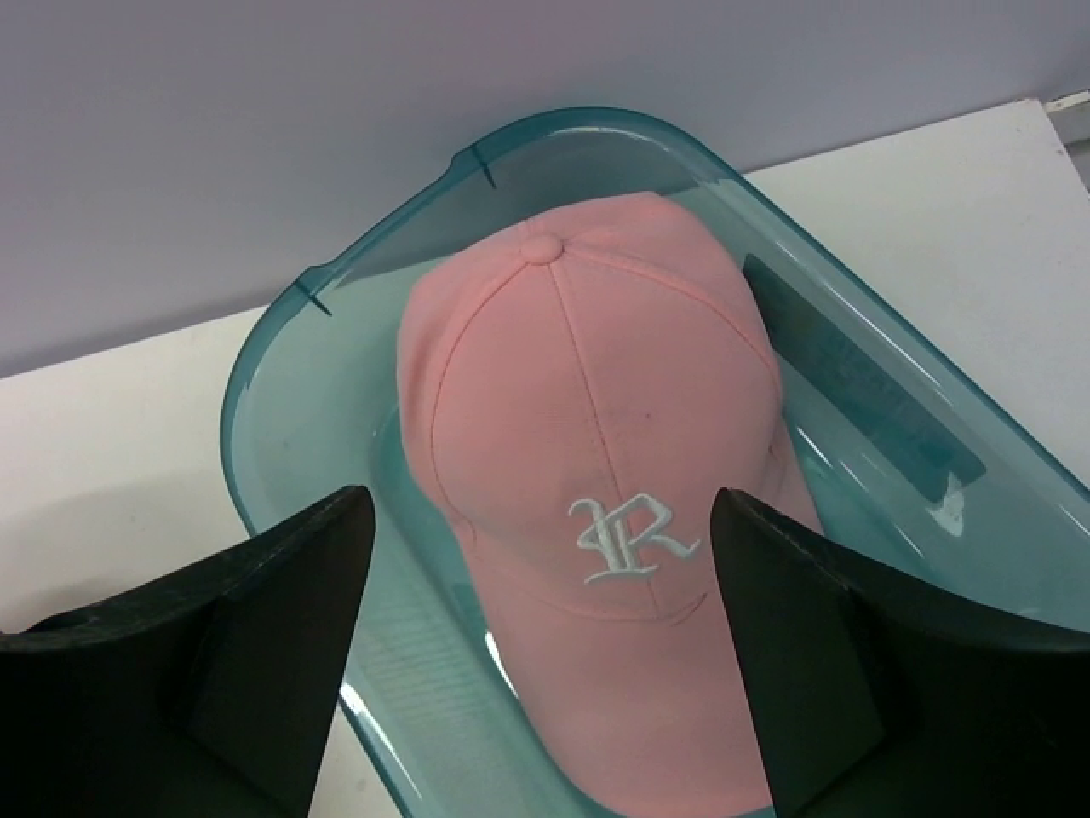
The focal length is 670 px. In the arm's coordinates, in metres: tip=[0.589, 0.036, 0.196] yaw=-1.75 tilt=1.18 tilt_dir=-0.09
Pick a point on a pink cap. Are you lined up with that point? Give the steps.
Pink cap: pixel (588, 374)
Going straight down, the gripper lands at: (588, 537)
Offset right in the image ≈ 0.005 m
Offset up in the image ≈ 0.053 m
Image right, in the arm's axes = (cos(yaw), sin(yaw)) = (cos(-1.75), sin(-1.75)) = (-0.178, -0.984)
Image up, in the arm's axes = (-sin(yaw), cos(yaw)) = (0.984, -0.178)
Move = offset right × image right + offset up × image up = 0.005 × (-0.178, -0.984) + 0.053 × (0.984, -0.178) = (0.051, -0.014) m
New position = tip + move = (0.589, 0.036) + (0.051, -0.014) = (0.640, 0.022) m
Length of the move = √(0.051² + (-0.014)²) = 0.053 m
Lined up (within 0.02 m)? 0.053 ≥ 0.02, so no
